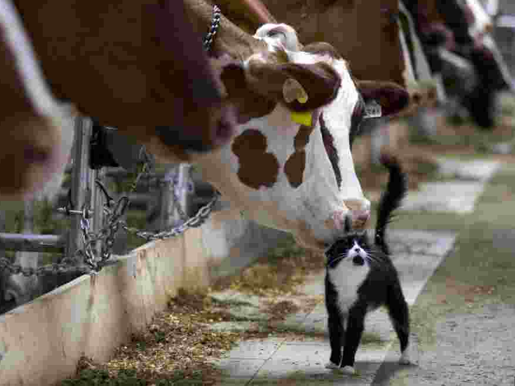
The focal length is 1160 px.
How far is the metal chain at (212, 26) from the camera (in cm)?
462.5
